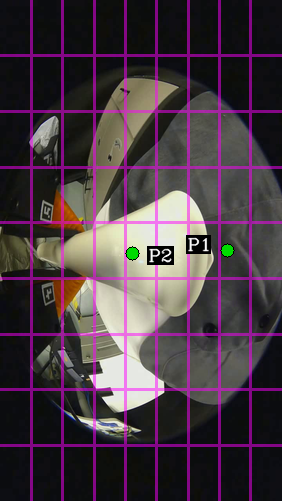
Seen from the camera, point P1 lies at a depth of 80 millimeters.
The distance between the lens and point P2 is 86 millimeters.
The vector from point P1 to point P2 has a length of 92 millimeters.
